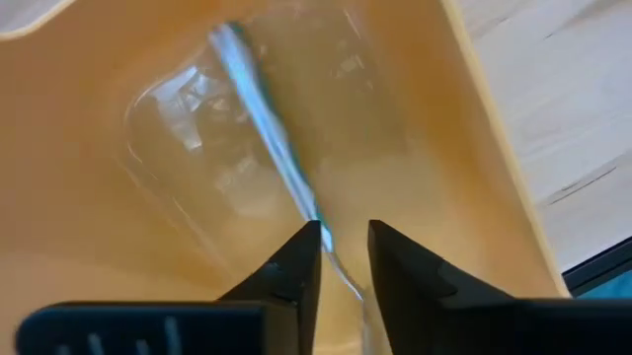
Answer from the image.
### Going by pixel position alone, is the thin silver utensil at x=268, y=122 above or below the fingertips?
Above

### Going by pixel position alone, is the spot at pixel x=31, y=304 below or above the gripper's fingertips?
Below

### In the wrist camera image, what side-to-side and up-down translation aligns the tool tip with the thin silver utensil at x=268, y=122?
Left: 3.0 centimetres and up: 3.3 centimetres

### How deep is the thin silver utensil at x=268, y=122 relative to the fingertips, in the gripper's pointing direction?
3.3 centimetres

